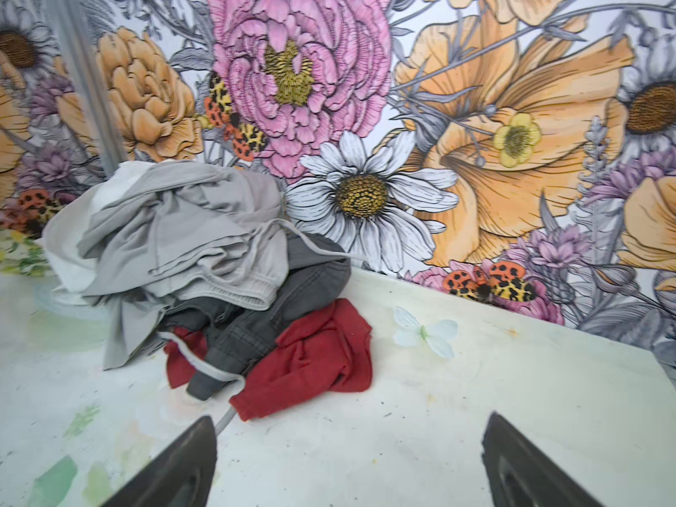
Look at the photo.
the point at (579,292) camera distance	0.444 meters
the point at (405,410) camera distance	0.320 meters
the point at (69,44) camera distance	0.623 meters
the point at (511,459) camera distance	0.070 meters
